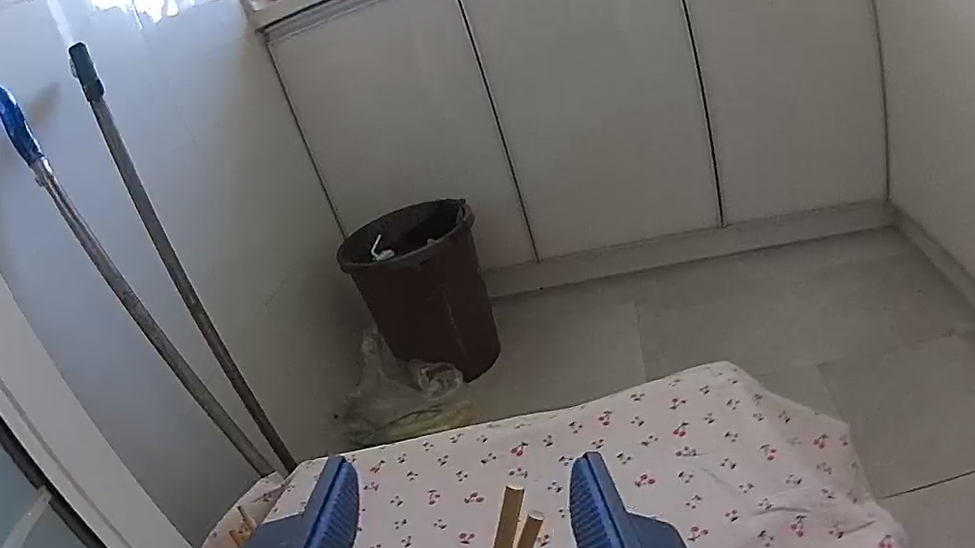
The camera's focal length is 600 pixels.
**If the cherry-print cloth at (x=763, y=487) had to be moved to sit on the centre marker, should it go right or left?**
left

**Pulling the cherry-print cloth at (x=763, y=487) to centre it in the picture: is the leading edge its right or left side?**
left

